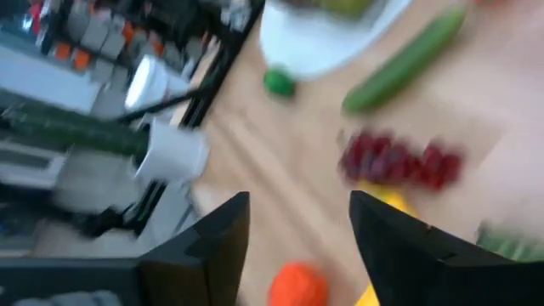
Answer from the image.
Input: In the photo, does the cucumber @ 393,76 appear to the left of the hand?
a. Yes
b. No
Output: b
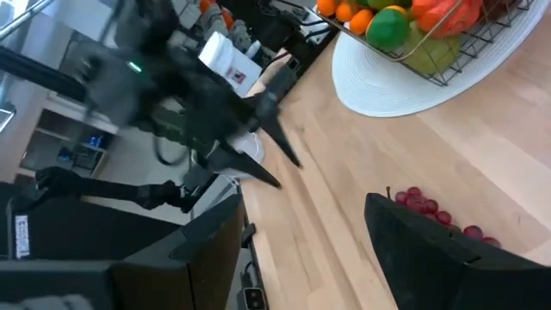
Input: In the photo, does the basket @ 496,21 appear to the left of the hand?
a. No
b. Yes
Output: a
